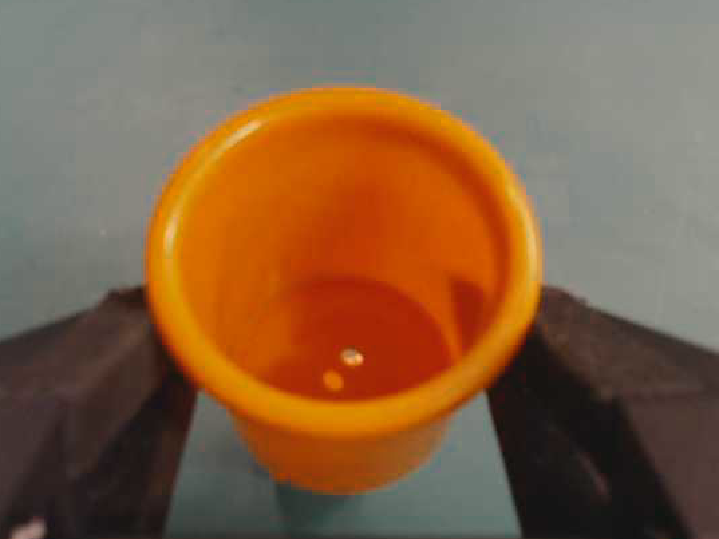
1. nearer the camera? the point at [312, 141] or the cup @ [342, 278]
the point at [312, 141]
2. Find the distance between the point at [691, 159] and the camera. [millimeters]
approximately 267 millimeters
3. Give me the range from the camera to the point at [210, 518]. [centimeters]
approximately 20.1 centimeters
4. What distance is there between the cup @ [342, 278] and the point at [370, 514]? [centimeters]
approximately 7.4 centimeters
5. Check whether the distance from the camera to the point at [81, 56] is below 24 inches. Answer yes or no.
yes
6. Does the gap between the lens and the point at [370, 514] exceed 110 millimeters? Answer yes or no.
yes
